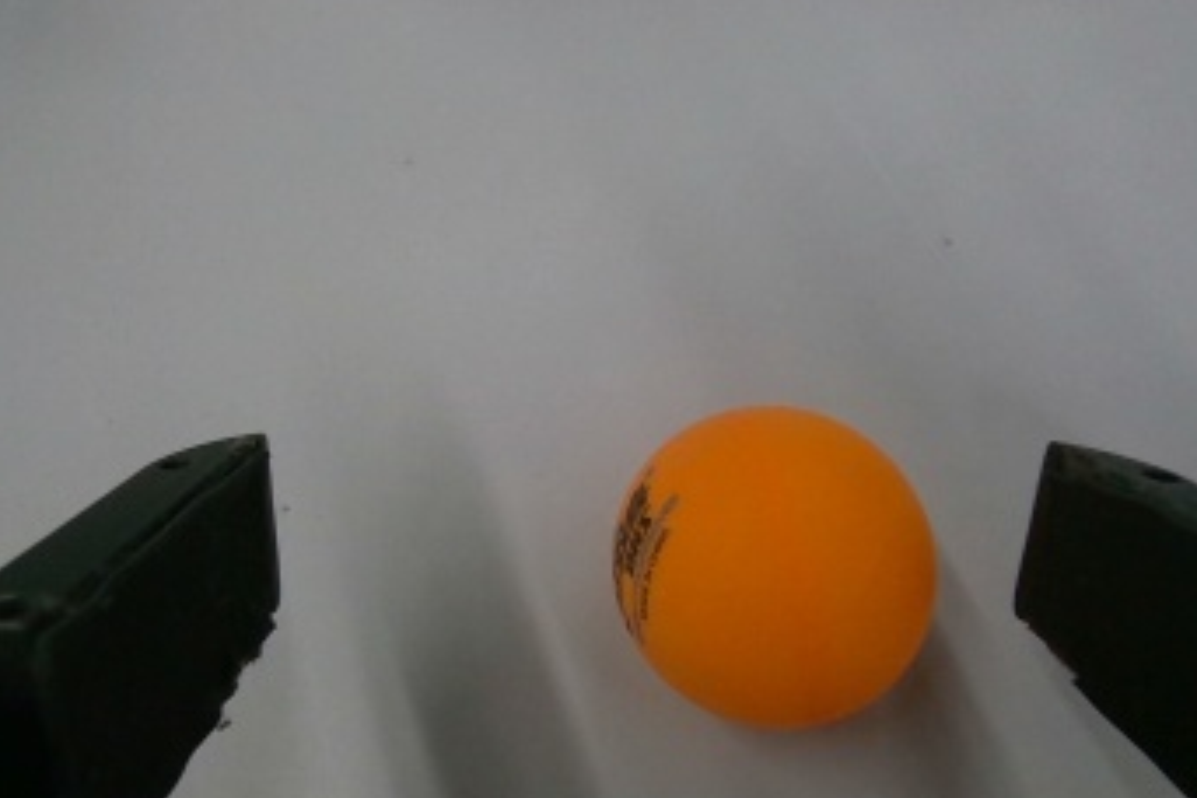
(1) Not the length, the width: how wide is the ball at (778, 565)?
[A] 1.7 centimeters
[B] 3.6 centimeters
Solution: B
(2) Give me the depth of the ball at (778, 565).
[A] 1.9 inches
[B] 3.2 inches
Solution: B
